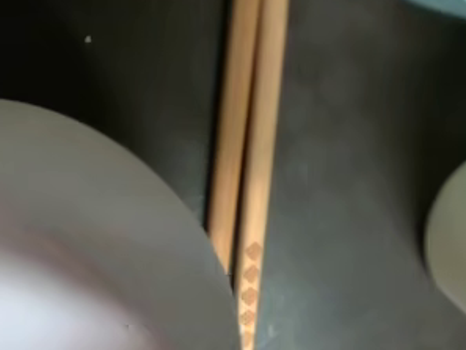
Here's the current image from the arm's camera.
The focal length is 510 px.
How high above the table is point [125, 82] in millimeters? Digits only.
0
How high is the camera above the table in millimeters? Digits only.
139
